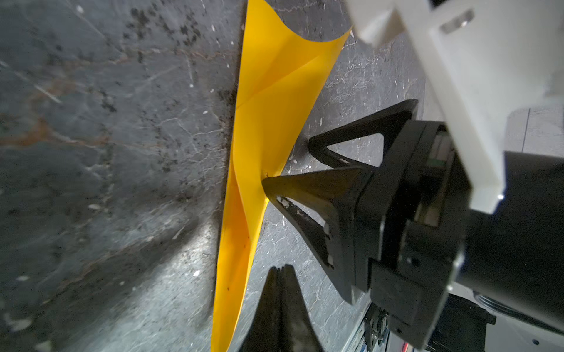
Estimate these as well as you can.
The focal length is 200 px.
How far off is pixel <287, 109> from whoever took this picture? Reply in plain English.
Pixel <287, 109> is at a depth of 5.7 in.
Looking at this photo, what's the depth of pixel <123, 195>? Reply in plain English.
Measured from the camera, pixel <123, 195> is 3.3 in away.
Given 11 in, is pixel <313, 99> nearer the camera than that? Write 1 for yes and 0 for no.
1
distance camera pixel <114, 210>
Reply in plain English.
Measured from the camera, pixel <114, 210> is 3.2 in away.
